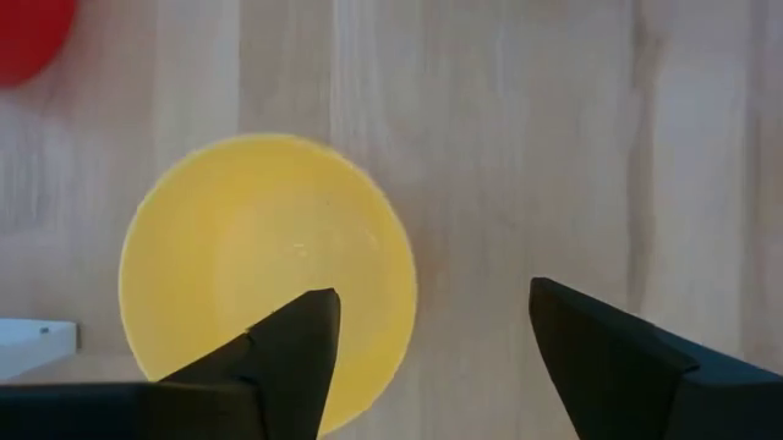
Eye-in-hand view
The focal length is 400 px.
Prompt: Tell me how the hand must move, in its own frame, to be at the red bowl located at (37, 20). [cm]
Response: 18.5 cm left, 8.3 cm up and 11.7 cm forward to get there.

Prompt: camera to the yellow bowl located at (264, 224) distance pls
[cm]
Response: 19.2 cm from the camera.

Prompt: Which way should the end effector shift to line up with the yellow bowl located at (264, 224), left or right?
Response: Left, I think.

